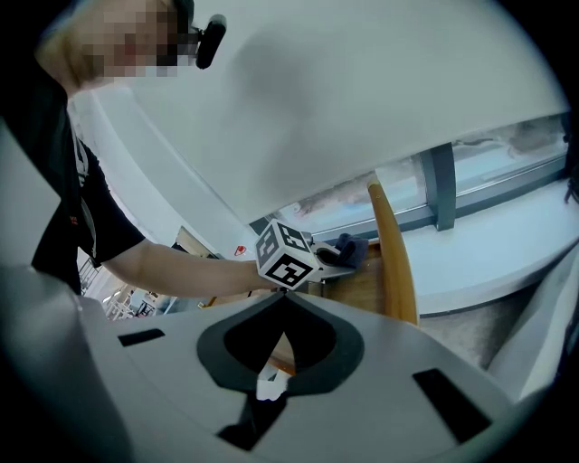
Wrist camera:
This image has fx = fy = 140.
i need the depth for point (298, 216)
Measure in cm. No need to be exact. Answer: Its depth is about 115 cm.
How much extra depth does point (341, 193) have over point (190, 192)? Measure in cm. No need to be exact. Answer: Close to 23 cm.
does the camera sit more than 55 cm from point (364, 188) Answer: yep
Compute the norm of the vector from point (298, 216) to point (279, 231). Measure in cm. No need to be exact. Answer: Best guess: 96 cm.
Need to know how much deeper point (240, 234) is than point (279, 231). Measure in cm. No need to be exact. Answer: Around 58 cm, I think.
